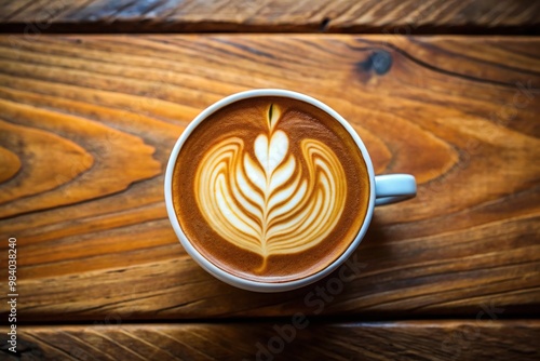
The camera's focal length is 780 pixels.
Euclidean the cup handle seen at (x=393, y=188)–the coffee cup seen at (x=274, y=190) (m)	0.057
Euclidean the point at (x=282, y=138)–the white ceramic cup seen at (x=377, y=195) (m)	0.053
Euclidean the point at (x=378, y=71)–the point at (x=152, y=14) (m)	0.125
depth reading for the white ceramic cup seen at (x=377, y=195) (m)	0.375
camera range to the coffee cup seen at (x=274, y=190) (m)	0.370
